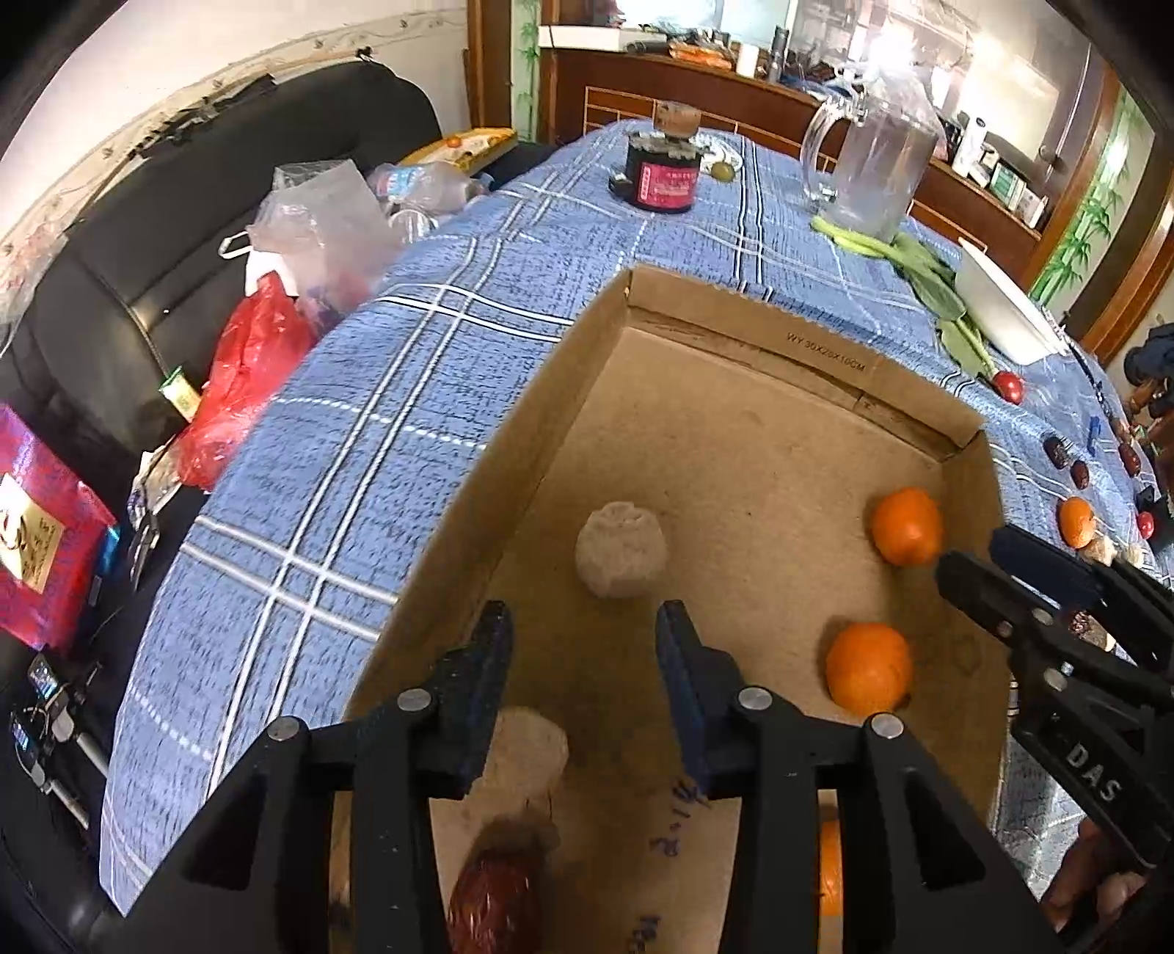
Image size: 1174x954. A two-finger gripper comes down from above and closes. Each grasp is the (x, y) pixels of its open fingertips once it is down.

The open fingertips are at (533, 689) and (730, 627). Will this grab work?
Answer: No

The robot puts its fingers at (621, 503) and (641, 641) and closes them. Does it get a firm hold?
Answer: Yes

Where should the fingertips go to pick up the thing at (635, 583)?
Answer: [[544, 547], [682, 593]]

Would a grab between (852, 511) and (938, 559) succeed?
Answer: Yes

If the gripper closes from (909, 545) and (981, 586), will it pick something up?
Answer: No

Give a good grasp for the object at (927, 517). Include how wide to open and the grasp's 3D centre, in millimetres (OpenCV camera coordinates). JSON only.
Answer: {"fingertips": [[864, 484], [927, 591]], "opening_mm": 56, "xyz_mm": [135, 19, 160]}

